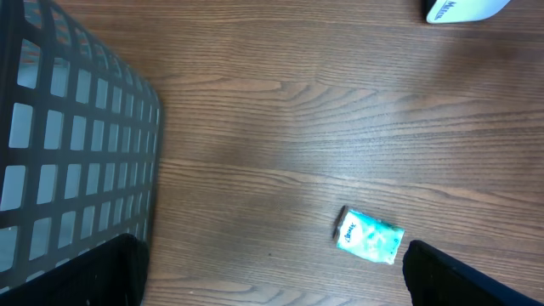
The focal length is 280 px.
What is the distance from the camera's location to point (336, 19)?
383mm

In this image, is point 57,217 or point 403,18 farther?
point 403,18

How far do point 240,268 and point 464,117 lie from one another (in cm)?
36.6

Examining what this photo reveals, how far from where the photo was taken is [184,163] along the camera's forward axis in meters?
0.39

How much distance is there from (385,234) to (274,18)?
32.6cm

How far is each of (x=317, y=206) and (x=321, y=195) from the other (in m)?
0.02

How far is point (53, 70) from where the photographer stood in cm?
18.1

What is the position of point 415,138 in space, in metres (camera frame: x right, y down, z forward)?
(0.190, -0.020, 0.369)

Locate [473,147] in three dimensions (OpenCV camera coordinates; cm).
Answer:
(26.6, -0.9, 36.3)

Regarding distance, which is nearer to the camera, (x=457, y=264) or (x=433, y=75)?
(x=457, y=264)

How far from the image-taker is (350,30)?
381 mm

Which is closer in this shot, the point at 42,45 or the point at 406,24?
the point at 42,45

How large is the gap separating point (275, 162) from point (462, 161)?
249 mm

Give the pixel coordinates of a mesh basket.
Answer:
[76,127]

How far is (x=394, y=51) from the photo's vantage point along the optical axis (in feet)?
1.23

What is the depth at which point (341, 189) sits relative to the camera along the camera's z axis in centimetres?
37.5

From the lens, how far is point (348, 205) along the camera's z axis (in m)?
0.37

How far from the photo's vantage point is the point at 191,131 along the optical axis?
1.292 ft
